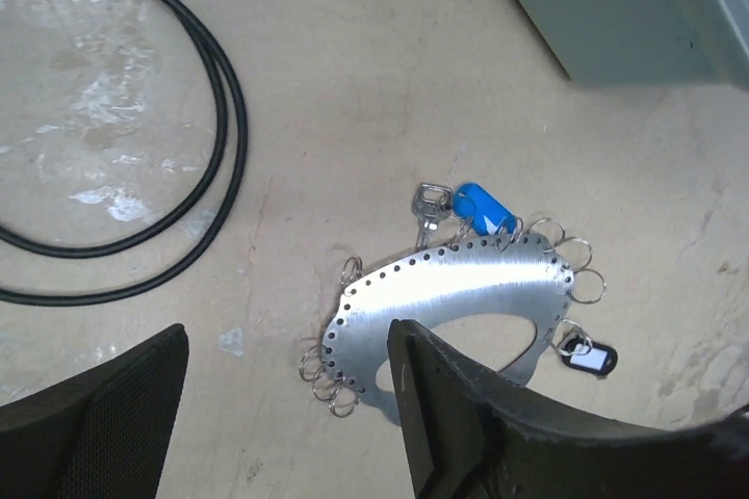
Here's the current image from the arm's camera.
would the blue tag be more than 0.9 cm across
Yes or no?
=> Yes.
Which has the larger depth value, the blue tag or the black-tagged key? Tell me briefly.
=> That would be the black-tagged key.
